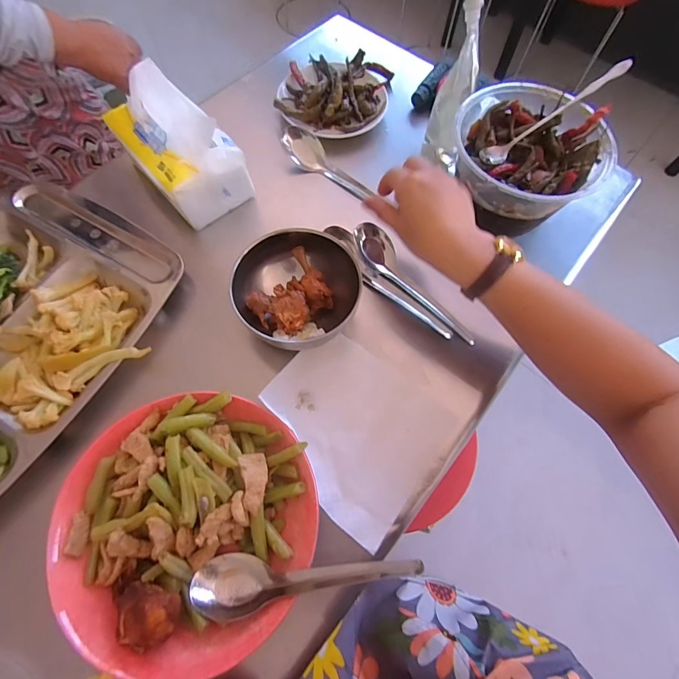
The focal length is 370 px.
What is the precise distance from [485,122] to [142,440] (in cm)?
48.7

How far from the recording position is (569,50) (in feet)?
5.360

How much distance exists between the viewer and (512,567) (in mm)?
952

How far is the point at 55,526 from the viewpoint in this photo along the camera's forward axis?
283 mm

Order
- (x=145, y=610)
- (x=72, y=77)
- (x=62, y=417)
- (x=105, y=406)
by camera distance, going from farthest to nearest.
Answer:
(x=72, y=77), (x=105, y=406), (x=62, y=417), (x=145, y=610)

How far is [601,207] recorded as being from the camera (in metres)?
0.466

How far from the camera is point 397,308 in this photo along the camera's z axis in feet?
1.348

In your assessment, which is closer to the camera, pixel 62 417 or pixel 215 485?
pixel 215 485

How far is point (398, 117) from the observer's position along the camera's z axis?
55.1 centimetres

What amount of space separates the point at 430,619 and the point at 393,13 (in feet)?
7.602

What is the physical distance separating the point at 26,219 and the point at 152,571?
0.388 metres

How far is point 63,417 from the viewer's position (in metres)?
0.331

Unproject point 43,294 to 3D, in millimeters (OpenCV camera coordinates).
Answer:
(-292, -44, 364)

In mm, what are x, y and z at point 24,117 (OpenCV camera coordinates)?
(-516, -363, 604)

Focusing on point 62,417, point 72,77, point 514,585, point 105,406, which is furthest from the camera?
point 514,585

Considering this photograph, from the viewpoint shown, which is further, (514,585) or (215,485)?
(514,585)

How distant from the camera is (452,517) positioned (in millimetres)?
1039

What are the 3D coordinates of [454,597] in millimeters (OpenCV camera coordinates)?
(151, 338, 482)

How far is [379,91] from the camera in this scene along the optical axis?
0.509 m

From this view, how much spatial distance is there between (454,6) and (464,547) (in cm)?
189.0

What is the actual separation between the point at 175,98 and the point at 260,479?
1.374ft

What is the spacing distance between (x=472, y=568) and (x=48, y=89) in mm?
1378

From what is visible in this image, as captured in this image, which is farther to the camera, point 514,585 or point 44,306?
point 514,585
